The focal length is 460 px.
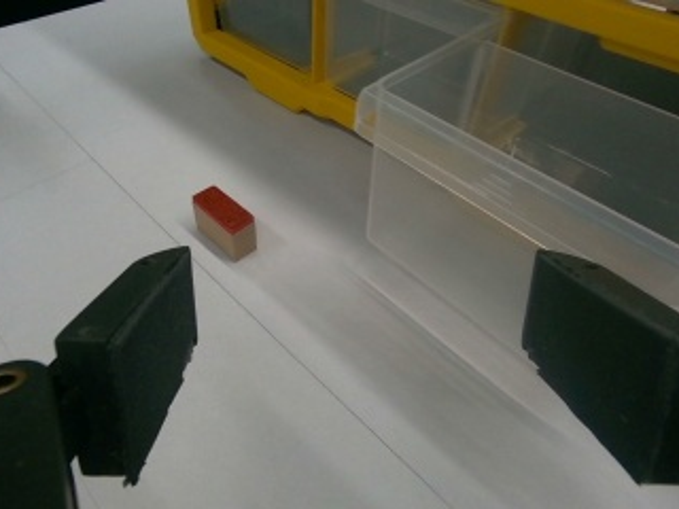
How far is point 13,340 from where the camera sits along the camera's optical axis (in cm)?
20.3

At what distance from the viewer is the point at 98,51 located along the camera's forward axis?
15.12 inches

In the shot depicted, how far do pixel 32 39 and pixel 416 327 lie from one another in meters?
0.420

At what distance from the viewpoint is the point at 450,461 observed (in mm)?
180

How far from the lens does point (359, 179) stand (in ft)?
0.949

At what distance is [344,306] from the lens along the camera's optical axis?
0.224m

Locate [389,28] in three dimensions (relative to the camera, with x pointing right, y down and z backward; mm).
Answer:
(27, -125, -256)

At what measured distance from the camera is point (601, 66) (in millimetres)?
197

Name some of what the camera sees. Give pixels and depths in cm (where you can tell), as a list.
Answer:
- small red-topped block (225, 223): 22.5 cm
- clear drawer (548, 181)

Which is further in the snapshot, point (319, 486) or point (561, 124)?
point (561, 124)

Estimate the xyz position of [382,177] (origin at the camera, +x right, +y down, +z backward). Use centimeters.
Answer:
(1.7, -3.1, -18.6)

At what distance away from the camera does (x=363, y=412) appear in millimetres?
190

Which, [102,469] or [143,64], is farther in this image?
[143,64]

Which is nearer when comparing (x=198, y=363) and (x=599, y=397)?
(x=599, y=397)

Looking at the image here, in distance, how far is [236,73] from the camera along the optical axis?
372 millimetres

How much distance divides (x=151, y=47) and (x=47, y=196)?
0.196m

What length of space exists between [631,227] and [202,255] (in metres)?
0.190

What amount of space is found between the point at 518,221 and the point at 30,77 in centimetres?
39.1
